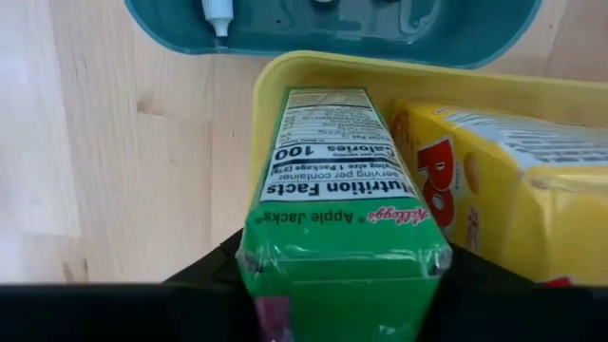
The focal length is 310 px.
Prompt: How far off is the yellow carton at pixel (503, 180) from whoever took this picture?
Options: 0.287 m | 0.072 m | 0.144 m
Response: 0.072 m

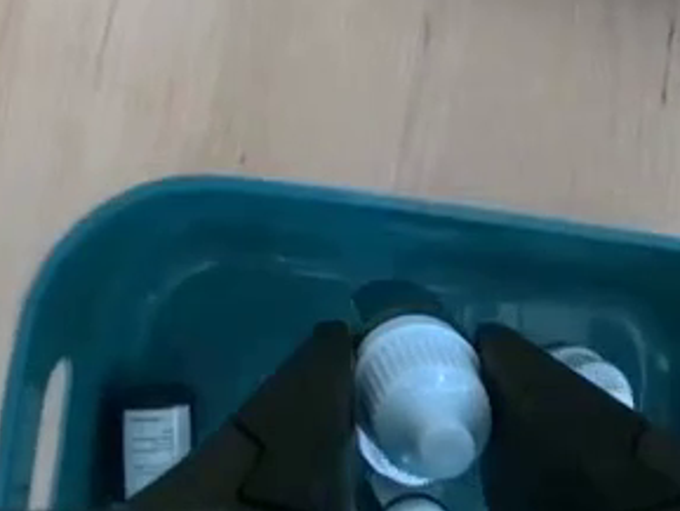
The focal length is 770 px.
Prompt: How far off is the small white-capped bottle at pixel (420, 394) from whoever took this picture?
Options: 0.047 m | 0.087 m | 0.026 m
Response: 0.087 m

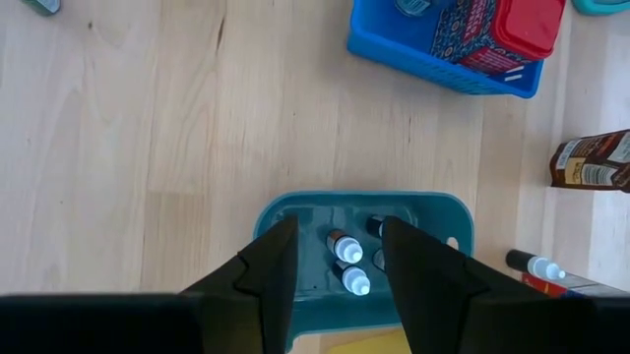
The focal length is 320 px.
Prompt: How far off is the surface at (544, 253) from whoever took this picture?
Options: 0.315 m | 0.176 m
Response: 0.315 m

